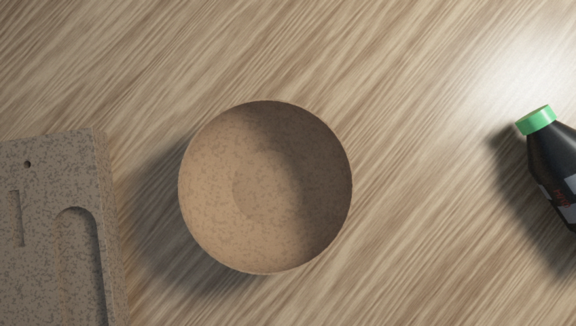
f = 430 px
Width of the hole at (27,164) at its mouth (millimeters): 7 millimeters
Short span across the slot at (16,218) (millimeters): 10 millimeters
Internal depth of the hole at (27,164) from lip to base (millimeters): 8 millimeters
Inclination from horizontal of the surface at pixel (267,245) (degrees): 38°
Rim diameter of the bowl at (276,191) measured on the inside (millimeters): 139 millimeters
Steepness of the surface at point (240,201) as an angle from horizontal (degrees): 0°
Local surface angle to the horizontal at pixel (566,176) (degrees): 42°
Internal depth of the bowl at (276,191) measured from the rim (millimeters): 49 millimeters
